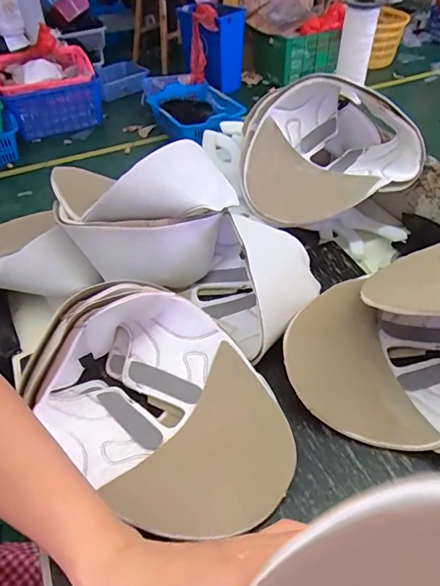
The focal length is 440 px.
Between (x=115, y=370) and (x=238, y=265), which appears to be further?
(x=238, y=265)

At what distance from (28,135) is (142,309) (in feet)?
7.504

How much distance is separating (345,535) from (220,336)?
0.868ft

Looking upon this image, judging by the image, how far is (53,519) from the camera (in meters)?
0.229

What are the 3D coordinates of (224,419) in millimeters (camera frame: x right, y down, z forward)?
(4, 109, 382)

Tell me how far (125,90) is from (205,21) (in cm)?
66.4

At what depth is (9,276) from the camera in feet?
1.518

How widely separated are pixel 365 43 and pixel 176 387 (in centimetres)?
52.2

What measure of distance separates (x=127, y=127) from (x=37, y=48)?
1.829 ft

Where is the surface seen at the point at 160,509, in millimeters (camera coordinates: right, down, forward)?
(-46, 167, 341)

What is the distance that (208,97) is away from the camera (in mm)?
2429

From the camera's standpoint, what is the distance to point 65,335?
36.8cm

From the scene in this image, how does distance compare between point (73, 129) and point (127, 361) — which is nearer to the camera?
point (127, 361)

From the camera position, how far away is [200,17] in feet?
7.082

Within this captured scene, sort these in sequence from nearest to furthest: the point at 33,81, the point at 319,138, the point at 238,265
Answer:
the point at 238,265 < the point at 319,138 < the point at 33,81

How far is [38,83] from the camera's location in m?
2.165

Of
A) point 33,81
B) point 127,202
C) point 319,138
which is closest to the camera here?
point 127,202

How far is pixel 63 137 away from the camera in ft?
7.720

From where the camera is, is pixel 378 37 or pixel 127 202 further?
pixel 378 37

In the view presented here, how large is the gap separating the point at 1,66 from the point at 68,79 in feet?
0.947

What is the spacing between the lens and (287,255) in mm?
477

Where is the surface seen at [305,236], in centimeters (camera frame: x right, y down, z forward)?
(11.4, -7.4, 58.5)

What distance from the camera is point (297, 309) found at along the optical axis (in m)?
0.437
